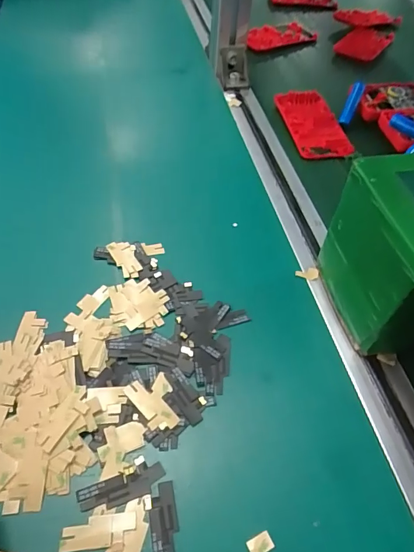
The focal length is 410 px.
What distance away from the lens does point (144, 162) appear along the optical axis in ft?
3.672

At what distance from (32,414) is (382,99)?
493 millimetres

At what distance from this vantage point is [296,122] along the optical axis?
0.463m

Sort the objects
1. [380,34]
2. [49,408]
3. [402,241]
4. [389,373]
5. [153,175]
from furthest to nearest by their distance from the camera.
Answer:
1. [153,175]
2. [380,34]
3. [389,373]
4. [49,408]
5. [402,241]

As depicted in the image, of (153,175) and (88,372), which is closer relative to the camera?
(88,372)

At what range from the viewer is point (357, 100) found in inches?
18.86

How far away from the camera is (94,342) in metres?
0.289

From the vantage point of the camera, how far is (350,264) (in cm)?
29.5

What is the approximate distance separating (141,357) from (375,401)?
0.163m

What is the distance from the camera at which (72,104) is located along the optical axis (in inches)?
35.73

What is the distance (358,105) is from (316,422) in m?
0.493

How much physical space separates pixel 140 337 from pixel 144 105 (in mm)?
753

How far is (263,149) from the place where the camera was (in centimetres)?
43.8

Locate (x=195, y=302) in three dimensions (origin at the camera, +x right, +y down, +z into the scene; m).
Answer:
(-0.009, 0.021, 0.321)

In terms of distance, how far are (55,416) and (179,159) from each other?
2.999ft

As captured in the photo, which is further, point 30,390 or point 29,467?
point 30,390

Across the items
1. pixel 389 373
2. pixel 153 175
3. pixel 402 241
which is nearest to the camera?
pixel 402 241

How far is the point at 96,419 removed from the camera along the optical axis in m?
0.257

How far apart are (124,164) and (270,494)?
883 mm

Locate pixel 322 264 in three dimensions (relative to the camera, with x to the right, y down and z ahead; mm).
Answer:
(95, -10, 337)

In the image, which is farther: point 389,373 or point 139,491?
point 389,373

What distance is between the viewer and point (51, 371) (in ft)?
0.898

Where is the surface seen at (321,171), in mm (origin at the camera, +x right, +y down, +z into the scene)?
(122, -111, 437)
